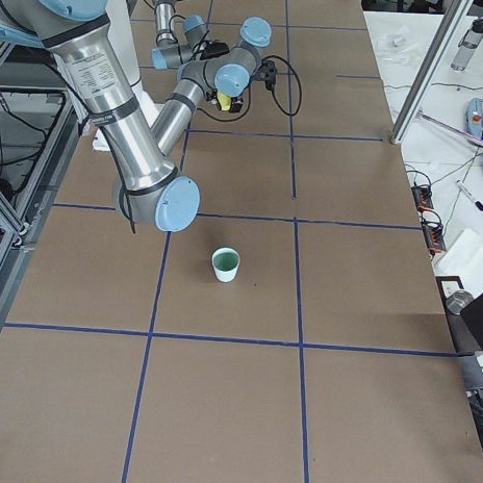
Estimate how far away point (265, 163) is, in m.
1.382
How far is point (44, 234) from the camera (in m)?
1.206
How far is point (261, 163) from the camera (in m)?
1.380
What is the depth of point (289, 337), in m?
1.019
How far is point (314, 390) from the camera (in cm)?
94.0
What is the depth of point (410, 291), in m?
1.096
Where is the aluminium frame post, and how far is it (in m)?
(462, 1), 1.016 m
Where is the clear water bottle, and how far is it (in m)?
(472, 39), 1.810 m
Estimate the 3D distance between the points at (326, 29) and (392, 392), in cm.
171.0
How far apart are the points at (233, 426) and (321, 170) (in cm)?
87.8
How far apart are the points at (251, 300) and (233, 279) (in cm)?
8.1
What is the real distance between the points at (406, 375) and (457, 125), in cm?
119.5
